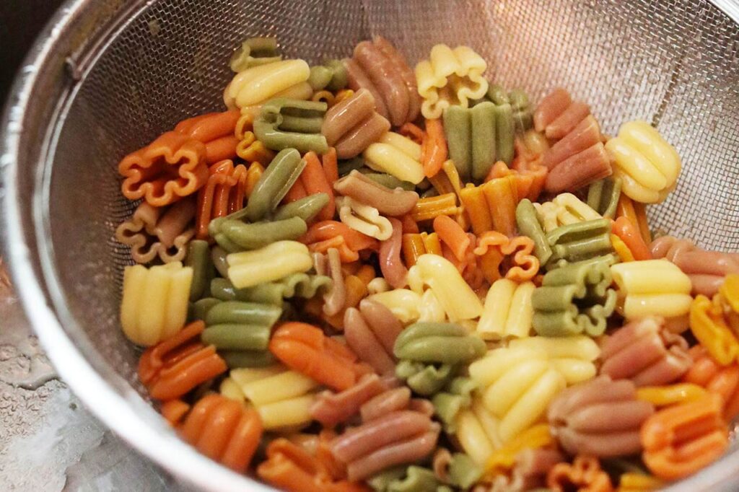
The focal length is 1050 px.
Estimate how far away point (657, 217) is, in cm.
31.5
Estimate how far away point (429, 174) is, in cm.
29.8
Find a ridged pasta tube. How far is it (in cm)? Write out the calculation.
Location: (599, 418)
Edge pixels: (548, 420), (653, 412)
Span in pixels = sqrt((653 - 548)^2 + (420 - 412)^2) = 105 px
Actual span ≈ 2.4 cm
Depth = focal length * actual span / span in pixels = 1050 * 2.4 / 105 = 24.0 cm
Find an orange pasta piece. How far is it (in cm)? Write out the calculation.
Location: (314, 355)
Edge pixels: (274, 332), (356, 379)
Span in pixels = sqrt((356 - 274)^2 + (379 - 332)^2) = 95 px
Actual span ≈ 2.3 cm
Depth = focal length * actual span / span in pixels = 1050 * 2.3 / 95 = 25.4 cm
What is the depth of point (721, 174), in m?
0.306
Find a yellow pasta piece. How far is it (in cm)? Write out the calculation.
Location: (276, 394)
Edge pixels: (229, 374), (309, 409)
Span in pixels = sqrt((309 - 229)^2 + (409 - 374)^2) = 87 px
Actual span ≈ 2.1 cm
Depth = focal length * actual span / span in pixels = 1050 * 2.1 / 87 = 25.3 cm
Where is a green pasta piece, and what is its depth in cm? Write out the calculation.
Location: (438, 343)
Edge pixels: (395, 341), (486, 345)
Span in pixels = sqrt((486 - 395)^2 + (345 - 341)^2) = 91 px
Actual span ≈ 2.2 cm
Depth = focal length * actual span / span in pixels = 1050 * 2.2 / 91 = 25.4 cm
